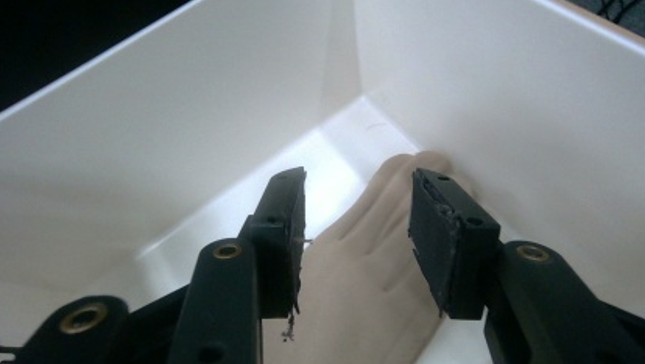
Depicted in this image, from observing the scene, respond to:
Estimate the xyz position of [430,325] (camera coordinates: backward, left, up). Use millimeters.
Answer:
(-189, -61, -81)

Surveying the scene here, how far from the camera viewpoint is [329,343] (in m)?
0.188

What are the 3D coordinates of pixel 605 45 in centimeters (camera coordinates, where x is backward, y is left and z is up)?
(-10.6, -8.9, 4.3)

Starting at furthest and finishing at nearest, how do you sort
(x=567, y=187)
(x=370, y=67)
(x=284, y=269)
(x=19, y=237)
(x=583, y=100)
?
(x=370, y=67), (x=19, y=237), (x=567, y=187), (x=583, y=100), (x=284, y=269)

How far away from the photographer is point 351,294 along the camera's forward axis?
7.51 inches

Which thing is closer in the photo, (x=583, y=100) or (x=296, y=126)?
(x=583, y=100)

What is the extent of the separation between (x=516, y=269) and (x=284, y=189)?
2.25 inches

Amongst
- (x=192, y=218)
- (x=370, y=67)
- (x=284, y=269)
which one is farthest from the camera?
(x=192, y=218)

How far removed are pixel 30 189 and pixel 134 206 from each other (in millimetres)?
58

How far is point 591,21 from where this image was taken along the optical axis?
0.108 m

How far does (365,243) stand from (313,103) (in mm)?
119

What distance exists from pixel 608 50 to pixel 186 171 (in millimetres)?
227

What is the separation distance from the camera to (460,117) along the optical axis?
0.196 m

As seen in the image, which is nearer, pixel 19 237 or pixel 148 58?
pixel 148 58

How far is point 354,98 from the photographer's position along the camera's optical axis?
0.285 metres

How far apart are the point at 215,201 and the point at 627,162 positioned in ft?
0.812

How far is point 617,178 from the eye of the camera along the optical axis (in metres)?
0.134

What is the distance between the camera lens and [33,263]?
209 mm

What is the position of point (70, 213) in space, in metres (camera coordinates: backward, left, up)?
(-0.202, 0.150, -0.019)

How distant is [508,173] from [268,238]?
0.545 ft

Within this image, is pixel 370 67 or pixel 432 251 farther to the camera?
pixel 370 67

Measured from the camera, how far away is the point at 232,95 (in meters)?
0.212

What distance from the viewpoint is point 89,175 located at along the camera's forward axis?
192 mm
